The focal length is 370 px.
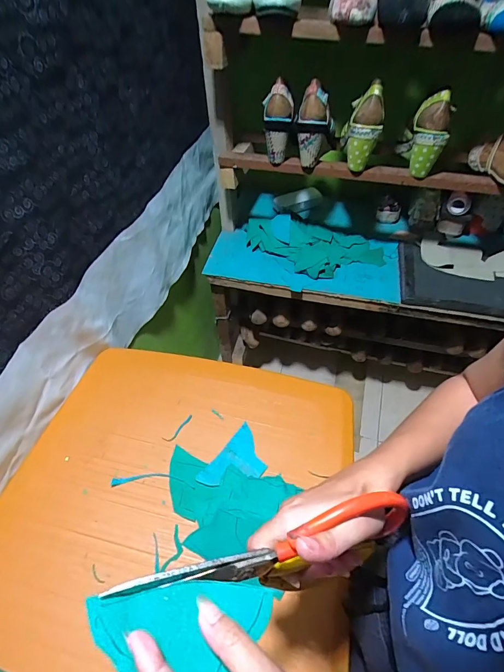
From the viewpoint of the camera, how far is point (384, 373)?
1.445 metres

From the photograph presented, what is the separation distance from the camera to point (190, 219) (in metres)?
0.899

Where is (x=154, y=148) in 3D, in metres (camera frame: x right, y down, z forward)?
(-0.176, -0.340, 0.661)

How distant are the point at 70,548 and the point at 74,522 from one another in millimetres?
32

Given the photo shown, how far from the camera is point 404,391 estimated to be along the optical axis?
142.8 centimetres

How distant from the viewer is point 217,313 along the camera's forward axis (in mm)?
1086

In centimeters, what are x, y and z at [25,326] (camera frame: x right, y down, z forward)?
(-30.7, -1.3, 49.5)

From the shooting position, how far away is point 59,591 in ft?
1.446

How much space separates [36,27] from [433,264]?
3.093 feet

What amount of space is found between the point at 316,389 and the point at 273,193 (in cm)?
73.9

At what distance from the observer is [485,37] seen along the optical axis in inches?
26.36

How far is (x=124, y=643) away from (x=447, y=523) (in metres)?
0.201

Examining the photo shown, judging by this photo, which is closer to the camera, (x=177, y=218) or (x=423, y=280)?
(x=177, y=218)

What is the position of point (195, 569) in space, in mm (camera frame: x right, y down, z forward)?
(-34, 142, 222)

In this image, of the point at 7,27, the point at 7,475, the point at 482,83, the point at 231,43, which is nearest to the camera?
the point at 7,27

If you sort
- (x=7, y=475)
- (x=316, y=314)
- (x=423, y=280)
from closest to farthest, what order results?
(x=7, y=475)
(x=423, y=280)
(x=316, y=314)

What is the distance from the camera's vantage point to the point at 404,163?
891 mm

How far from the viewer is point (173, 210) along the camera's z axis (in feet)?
2.648

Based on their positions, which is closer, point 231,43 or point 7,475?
point 7,475

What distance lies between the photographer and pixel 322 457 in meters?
0.536

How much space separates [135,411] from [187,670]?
43.2 cm

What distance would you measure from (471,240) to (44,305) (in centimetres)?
114.6
